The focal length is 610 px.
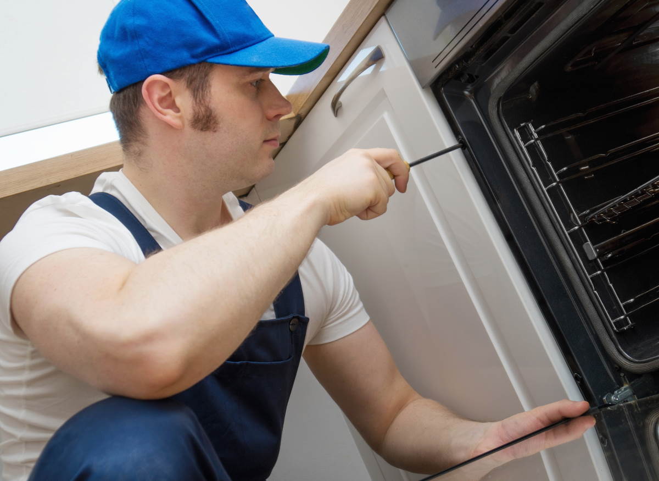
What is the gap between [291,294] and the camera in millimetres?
1085

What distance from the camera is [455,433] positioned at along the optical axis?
99 cm

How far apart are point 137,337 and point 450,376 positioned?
0.65m

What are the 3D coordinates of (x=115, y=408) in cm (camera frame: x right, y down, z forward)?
(-23, 18, 64)

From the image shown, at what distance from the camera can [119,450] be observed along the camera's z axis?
57 cm

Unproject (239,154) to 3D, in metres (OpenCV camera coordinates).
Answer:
(-0.16, -0.15, 1.06)

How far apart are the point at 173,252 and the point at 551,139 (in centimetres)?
56

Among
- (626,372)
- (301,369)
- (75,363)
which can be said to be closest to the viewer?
(75,363)

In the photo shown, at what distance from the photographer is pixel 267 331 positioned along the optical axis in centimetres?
102

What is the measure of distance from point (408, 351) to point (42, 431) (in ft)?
2.22

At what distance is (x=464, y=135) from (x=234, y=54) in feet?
1.33

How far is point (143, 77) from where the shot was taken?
1.04m

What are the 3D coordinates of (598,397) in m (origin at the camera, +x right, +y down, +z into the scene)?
(0.36, 0.21, 0.81)

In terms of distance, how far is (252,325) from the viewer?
27.4 inches

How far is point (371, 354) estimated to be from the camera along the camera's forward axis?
119cm

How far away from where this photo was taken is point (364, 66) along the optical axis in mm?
1062

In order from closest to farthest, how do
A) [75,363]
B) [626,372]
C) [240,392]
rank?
[75,363], [626,372], [240,392]

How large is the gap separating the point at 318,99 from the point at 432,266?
18.8 inches

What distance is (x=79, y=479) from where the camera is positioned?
0.56 metres

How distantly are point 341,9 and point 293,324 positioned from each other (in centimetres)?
116

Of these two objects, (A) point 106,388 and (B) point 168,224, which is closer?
(A) point 106,388

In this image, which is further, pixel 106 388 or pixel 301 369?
pixel 301 369
